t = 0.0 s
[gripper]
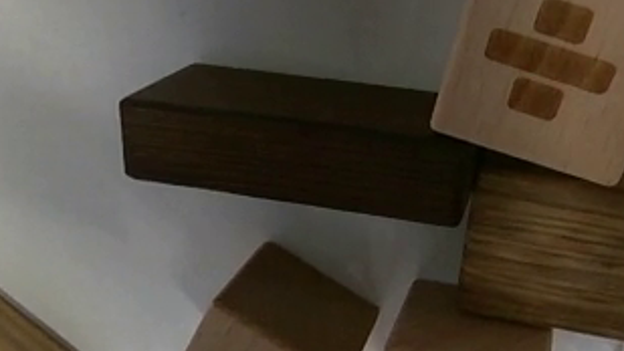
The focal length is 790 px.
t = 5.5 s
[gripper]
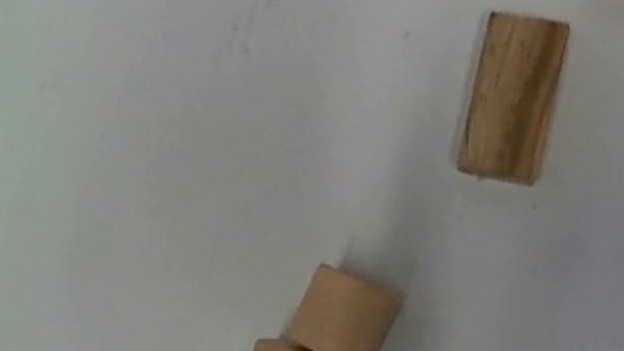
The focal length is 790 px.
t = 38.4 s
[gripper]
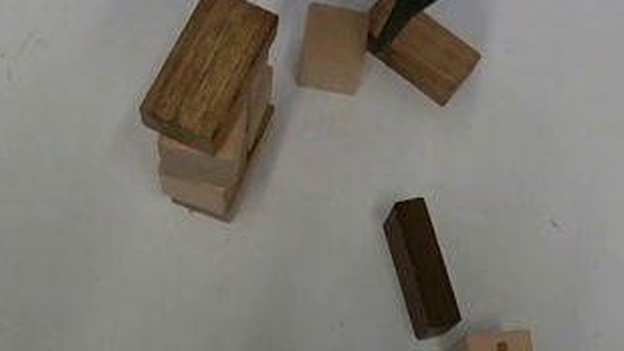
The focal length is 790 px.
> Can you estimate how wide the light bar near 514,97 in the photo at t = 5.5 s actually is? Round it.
about 3 cm
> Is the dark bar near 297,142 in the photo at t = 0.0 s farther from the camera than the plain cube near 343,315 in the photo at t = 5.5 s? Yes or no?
no
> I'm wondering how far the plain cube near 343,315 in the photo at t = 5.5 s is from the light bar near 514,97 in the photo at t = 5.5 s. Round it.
about 10 cm
